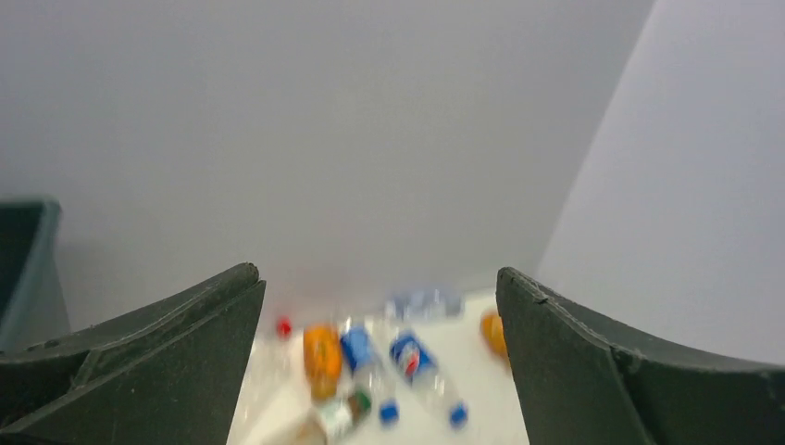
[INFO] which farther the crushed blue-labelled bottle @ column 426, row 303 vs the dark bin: crushed blue-labelled bottle
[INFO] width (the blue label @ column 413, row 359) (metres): 0.057
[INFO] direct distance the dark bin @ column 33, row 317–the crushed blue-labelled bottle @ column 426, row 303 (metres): 0.653
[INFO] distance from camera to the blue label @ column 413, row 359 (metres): 0.693
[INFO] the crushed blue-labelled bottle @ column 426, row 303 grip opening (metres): 0.068
